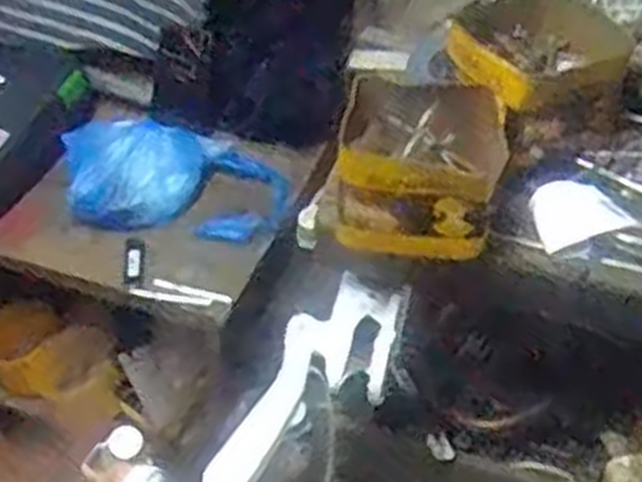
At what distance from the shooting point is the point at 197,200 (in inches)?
50.17

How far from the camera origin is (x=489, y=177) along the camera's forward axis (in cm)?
71.5

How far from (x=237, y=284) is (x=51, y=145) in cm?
35.7

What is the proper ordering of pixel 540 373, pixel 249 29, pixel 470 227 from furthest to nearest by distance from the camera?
1. pixel 249 29
2. pixel 540 373
3. pixel 470 227

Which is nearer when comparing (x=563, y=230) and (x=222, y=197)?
(x=563, y=230)

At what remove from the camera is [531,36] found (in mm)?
886

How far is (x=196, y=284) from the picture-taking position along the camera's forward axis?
1177mm

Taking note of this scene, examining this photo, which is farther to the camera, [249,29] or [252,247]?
[249,29]

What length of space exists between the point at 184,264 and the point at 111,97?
30.4 cm

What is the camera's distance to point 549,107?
2.616ft

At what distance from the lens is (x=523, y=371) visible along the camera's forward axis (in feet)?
3.570

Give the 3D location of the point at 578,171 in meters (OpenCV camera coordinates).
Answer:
(0.215, -0.058, 0.832)

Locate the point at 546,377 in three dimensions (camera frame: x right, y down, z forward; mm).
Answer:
(242, 146, 1079)

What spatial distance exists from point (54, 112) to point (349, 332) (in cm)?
63.8

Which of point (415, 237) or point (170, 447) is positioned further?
point (170, 447)

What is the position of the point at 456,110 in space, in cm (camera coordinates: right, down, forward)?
(11.0, -10.6, 80.0)

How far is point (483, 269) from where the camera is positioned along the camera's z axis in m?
1.093

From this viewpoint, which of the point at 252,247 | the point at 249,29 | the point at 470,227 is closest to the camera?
the point at 470,227

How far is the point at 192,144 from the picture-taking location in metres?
1.259

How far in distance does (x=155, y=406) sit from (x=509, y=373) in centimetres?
47.4

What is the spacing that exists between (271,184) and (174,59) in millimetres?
238

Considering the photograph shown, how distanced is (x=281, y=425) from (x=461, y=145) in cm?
26.9

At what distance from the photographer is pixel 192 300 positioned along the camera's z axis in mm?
1123
